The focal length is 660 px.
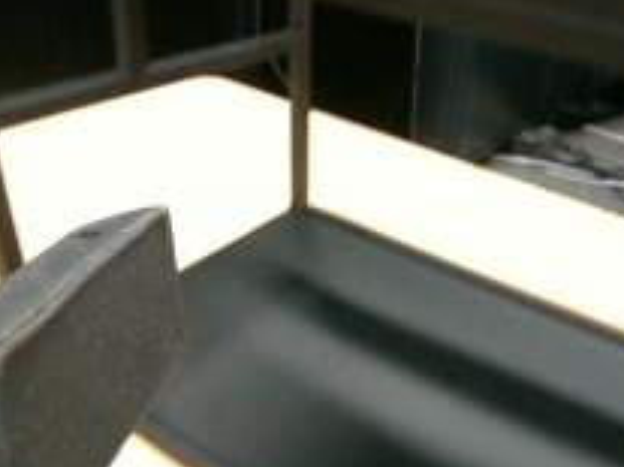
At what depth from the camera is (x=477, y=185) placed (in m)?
0.523

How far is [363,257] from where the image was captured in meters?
0.424

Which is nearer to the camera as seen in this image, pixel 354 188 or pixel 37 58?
pixel 354 188

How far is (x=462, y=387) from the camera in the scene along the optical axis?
32.9 centimetres

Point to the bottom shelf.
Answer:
(523, 411)

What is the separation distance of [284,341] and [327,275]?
62 millimetres

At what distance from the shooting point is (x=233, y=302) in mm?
388

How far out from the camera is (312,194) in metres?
0.505

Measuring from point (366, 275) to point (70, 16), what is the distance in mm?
994

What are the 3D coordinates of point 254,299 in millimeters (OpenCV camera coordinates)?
(-30, 37, 391)

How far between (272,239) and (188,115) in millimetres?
239

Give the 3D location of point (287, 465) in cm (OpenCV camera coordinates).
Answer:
(-0.9, 9.9, 29.7)

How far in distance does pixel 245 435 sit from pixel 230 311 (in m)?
0.086

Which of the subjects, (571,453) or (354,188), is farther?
(354,188)

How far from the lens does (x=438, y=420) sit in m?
0.312

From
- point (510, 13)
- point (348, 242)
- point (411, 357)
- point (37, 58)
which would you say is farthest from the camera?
point (37, 58)

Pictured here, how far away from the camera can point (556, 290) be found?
40.6 centimetres

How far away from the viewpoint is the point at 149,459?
0.307 metres
